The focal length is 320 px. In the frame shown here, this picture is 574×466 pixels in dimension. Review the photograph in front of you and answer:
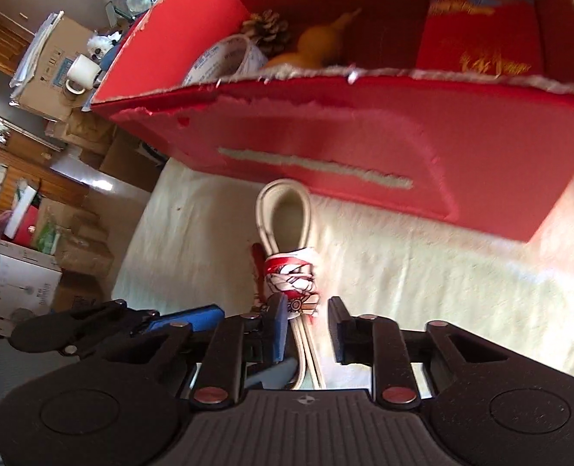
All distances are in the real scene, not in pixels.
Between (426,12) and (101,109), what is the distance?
0.915 ft

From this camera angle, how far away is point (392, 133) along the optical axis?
0.330 ft

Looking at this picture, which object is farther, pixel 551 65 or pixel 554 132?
pixel 551 65

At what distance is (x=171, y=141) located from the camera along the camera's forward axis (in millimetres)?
215

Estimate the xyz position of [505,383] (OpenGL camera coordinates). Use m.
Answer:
(0.046, -0.033, -0.051)

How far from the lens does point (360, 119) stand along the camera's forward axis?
100 mm

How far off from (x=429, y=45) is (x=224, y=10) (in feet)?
0.735

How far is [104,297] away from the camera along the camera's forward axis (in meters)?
1.744

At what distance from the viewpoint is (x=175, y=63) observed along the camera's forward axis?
0.841 ft

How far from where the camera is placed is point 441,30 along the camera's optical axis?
0.533ft

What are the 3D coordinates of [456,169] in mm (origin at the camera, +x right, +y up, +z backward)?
(63, 23, -107)

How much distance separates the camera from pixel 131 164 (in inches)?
49.66

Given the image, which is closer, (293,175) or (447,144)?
(447,144)

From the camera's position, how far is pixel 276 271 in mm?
151

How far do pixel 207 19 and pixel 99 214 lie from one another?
7.264 feet

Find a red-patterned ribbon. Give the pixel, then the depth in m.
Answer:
[293, 280], 0.151 m

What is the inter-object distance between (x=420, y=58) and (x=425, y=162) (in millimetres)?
100

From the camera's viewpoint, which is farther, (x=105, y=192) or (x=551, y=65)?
(x=105, y=192)
